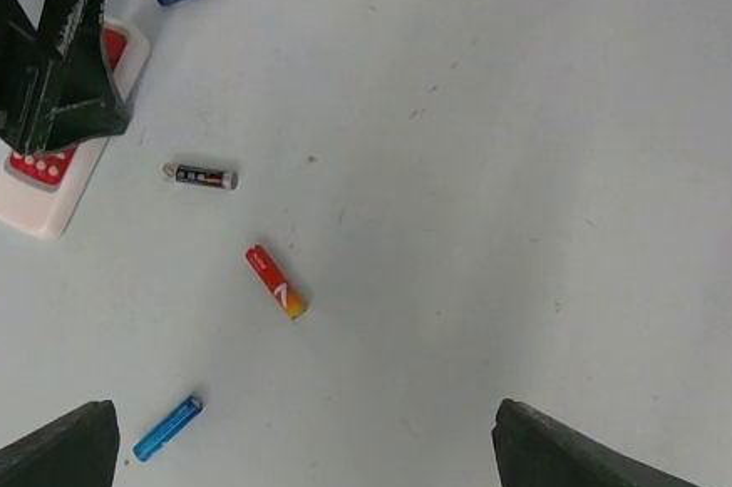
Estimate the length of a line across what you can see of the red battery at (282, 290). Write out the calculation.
True size: about 4.3 cm
Endpoints: (251, 248), (300, 314)
Size in the image = sqrt((300 - 251)^2 + (314 - 248)^2) = 82 px
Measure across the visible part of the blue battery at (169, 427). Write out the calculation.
True size: about 4.6 cm
Endpoints: (136, 457), (198, 401)
Size in the image = sqrt((198 - 136)^2 + (457 - 401)^2) = 84 px
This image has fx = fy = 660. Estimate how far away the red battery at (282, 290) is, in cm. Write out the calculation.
Depth = focal length * true size / size in the image = 660 * 4.3 / 82 = 34.6 cm
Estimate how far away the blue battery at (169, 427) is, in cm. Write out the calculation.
Depth = focal length * true size / size in the image = 660 * 4.6 / 84 = 36.1 cm
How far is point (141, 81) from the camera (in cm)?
37.8
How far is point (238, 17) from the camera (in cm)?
36.4
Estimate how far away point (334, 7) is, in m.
0.348
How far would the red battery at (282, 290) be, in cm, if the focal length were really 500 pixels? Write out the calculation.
Depth = focal length * true size / size in the image = 500 * 4.3 / 82 = 26.2 cm
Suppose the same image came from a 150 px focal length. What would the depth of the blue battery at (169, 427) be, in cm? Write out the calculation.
Depth = focal length * true size / size in the image = 150 * 4.6 / 84 = 8.2 cm
